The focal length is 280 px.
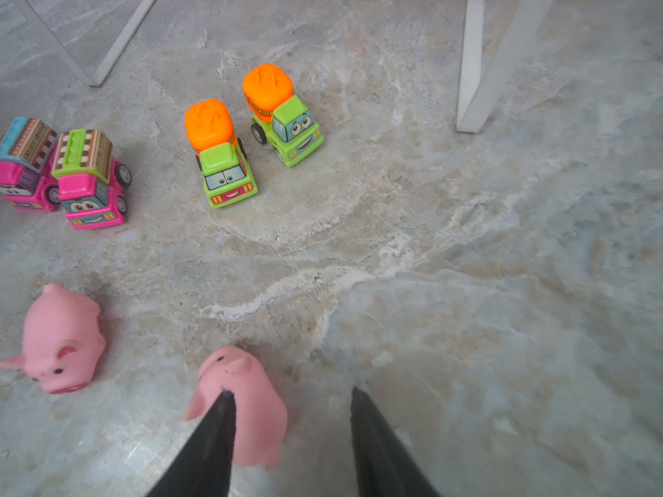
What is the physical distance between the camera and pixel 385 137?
18.6 centimetres

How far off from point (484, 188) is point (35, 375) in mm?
245

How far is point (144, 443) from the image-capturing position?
12.3 centimetres

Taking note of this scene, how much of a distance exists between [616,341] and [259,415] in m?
0.160

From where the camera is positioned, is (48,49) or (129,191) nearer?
(129,191)

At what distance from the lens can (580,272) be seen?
0.156 metres

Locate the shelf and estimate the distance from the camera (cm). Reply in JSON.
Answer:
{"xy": [476, 64], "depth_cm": 20.4}

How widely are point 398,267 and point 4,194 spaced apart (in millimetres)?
247

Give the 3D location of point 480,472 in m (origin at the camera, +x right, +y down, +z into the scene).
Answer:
(0.060, 0.086, 0.125)

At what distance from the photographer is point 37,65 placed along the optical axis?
8.56 inches

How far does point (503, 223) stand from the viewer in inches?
6.49

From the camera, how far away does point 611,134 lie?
0.185 m

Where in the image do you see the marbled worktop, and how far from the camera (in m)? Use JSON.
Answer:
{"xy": [497, 280], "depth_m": 0.154}

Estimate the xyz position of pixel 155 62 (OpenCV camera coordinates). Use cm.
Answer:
(-14.8, -14.7, 21.5)

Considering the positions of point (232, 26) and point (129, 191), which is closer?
point (129, 191)

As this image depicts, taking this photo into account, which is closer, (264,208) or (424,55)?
(264,208)

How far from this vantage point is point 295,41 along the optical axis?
0.721 ft

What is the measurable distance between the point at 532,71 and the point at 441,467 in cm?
22.7

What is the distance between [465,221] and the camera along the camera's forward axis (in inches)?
6.50

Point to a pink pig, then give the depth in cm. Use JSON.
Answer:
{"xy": [256, 413], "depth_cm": 10.8}
